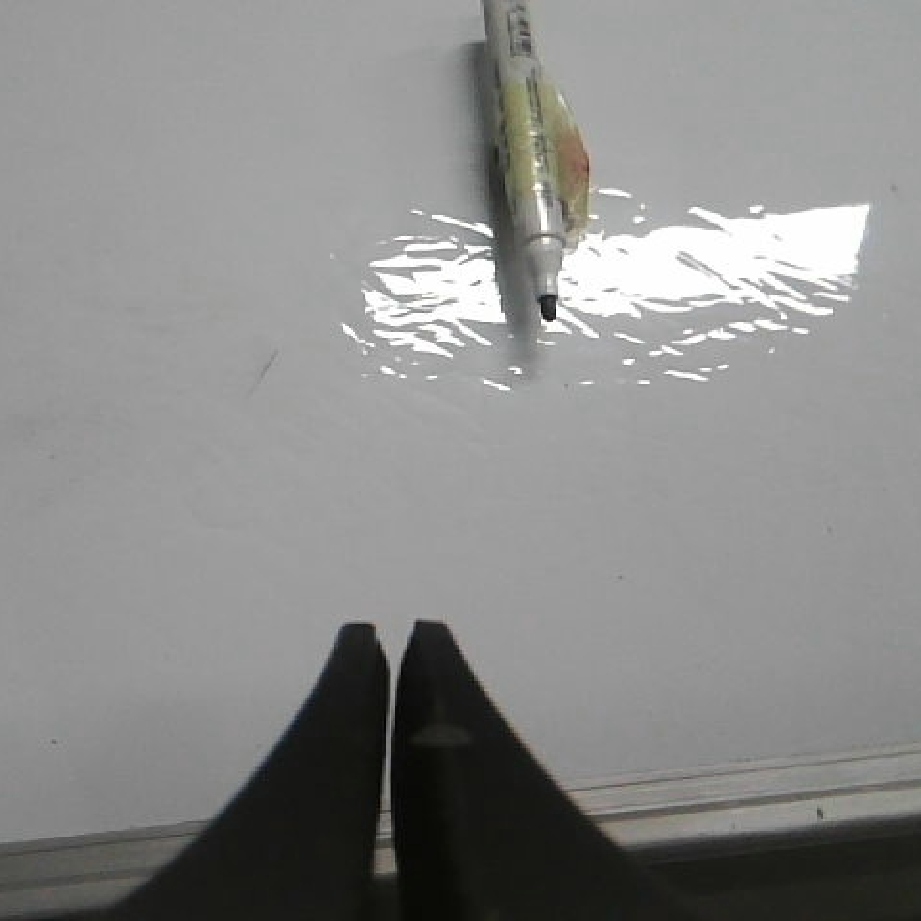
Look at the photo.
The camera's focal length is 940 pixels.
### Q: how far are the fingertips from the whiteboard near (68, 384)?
19.7 centimetres

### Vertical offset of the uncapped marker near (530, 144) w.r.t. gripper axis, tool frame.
up 5.0 centimetres

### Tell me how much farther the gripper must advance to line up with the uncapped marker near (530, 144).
20.3 centimetres

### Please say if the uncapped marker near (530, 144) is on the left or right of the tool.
right

